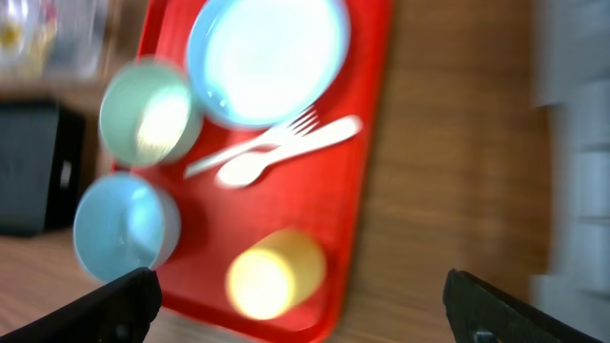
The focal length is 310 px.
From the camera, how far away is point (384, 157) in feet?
1.030

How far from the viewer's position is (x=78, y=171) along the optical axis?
0.404 m

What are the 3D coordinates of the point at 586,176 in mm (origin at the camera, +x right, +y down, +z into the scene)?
(210, 4, 226)

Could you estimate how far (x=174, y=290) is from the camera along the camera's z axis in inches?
13.89

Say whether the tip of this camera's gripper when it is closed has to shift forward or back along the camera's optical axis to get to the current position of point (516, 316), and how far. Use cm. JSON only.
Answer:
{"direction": "back", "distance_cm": 3.0}

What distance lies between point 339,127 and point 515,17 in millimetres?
201

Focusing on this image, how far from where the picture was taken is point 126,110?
1.211 ft

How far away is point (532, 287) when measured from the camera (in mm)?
271

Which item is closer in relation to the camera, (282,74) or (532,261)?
(532,261)

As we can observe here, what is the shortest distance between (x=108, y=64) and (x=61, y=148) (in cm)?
12.7

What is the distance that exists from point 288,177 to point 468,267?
7.64 inches

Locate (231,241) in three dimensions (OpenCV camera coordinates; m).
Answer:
(-0.078, 0.078, 0.342)

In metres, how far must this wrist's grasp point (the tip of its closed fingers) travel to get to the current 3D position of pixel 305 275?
0.172

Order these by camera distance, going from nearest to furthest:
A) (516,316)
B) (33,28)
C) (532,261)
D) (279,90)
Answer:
(516,316)
(532,261)
(279,90)
(33,28)

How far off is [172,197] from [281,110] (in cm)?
16.6

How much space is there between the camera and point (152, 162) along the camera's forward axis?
0.325 metres

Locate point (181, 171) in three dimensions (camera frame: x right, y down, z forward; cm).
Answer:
(-14.3, 0.0, 36.6)

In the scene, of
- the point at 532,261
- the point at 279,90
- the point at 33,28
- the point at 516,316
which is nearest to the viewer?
the point at 516,316

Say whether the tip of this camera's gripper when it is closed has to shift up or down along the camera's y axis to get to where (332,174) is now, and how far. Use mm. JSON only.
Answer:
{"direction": "up", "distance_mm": 31}

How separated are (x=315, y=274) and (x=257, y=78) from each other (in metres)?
0.222

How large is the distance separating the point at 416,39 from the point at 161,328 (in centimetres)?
42.6

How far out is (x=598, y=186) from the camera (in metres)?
0.218

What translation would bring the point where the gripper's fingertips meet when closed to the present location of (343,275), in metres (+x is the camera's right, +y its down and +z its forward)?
(0.041, 0.067, 0.204)

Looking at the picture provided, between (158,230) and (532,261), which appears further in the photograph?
(158,230)

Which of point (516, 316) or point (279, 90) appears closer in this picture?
point (516, 316)

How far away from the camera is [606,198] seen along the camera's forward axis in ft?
0.696

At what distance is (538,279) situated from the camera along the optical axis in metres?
0.270
